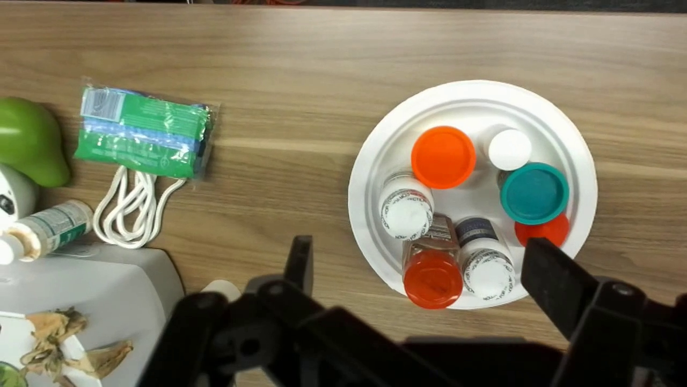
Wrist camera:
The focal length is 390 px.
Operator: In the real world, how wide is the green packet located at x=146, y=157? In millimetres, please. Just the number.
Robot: 28
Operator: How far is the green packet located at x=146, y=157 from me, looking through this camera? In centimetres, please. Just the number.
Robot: 37.1
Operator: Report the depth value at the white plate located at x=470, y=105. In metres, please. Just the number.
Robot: 0.343
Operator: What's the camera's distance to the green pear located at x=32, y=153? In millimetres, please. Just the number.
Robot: 385
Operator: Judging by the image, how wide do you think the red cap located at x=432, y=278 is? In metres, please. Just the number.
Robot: 0.043
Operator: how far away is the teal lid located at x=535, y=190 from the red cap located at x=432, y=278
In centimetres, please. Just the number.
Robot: 11.2
